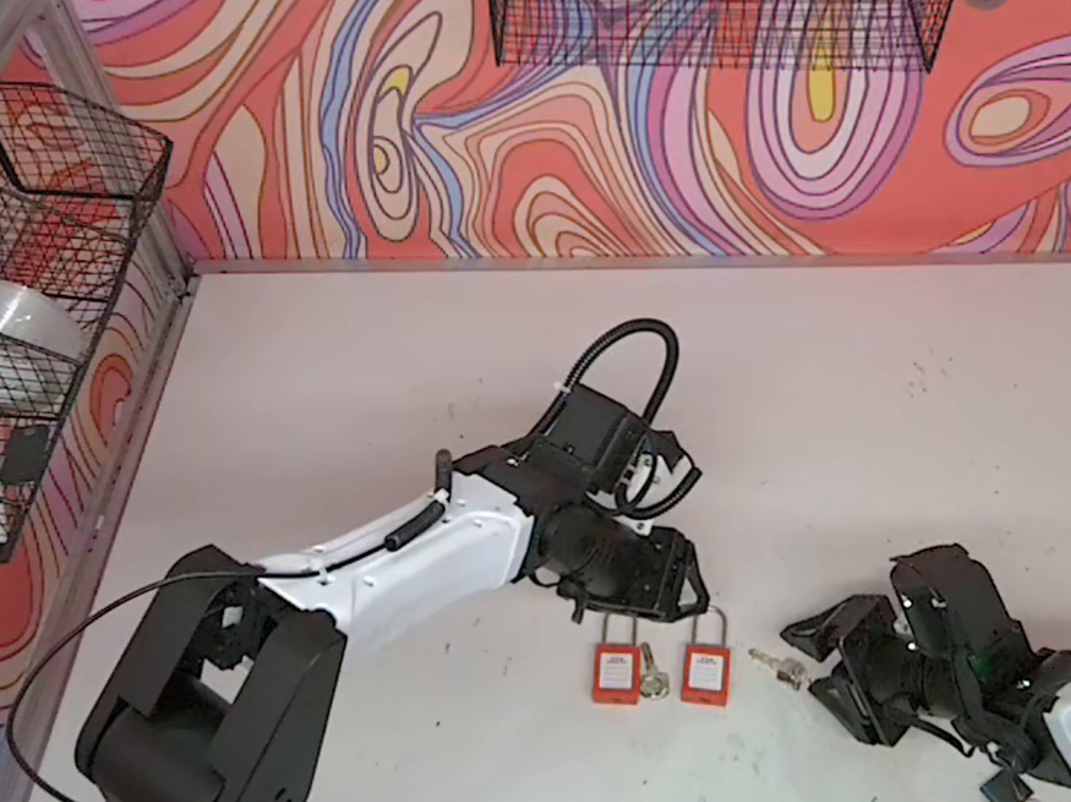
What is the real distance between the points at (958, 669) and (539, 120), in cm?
71.3
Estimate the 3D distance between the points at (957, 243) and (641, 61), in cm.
45.7
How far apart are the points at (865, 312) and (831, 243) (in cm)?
10.6
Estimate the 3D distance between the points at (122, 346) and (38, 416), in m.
0.42
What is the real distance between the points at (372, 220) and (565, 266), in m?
0.23
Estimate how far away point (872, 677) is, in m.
0.80
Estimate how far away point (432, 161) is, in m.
1.18
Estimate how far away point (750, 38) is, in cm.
107.7
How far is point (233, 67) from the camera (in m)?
1.08
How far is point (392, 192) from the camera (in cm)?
120.2
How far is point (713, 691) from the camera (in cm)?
89.1
